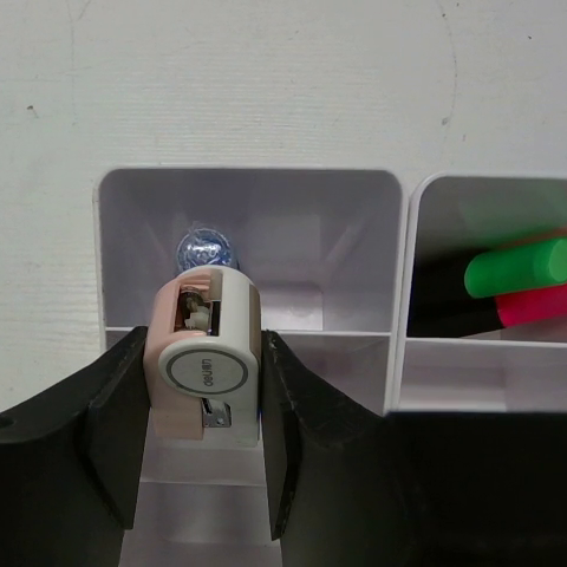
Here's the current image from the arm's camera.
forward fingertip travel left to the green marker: 1.2 inches
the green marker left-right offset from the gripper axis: 4.7 inches to the right
